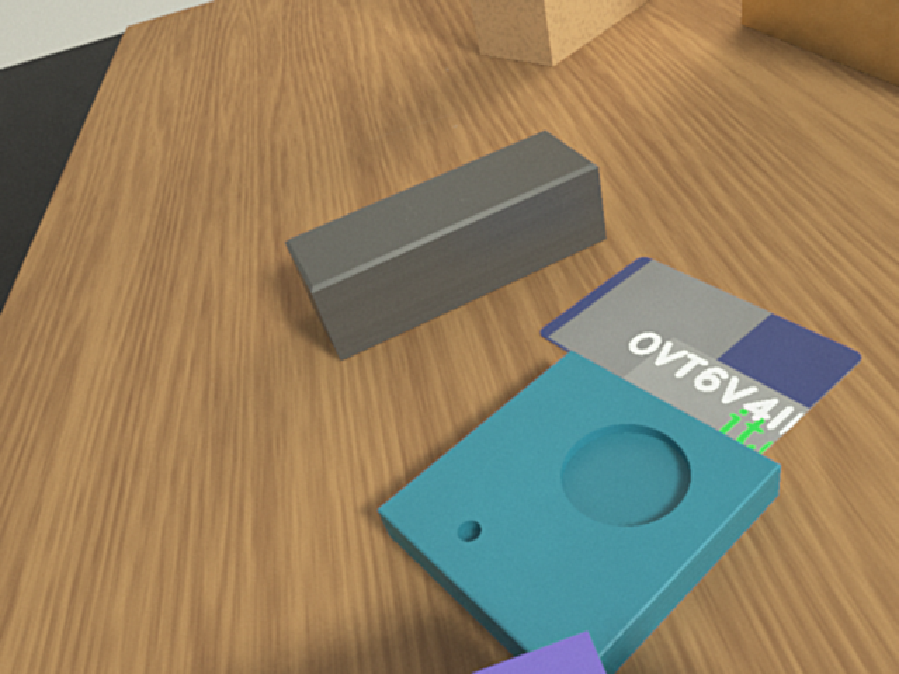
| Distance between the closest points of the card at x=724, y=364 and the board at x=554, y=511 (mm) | 4 |
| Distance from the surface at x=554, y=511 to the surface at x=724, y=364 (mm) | 80 |
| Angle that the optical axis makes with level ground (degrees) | 40 |
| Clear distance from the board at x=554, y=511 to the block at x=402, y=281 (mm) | 57 |
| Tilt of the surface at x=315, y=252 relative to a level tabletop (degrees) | 0 |
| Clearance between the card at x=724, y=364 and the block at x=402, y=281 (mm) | 18 |
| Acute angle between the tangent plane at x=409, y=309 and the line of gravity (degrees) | 0 |
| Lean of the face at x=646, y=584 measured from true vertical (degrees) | 90 |
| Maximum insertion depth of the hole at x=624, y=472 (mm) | 4 |
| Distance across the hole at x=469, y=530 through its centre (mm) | 6 |
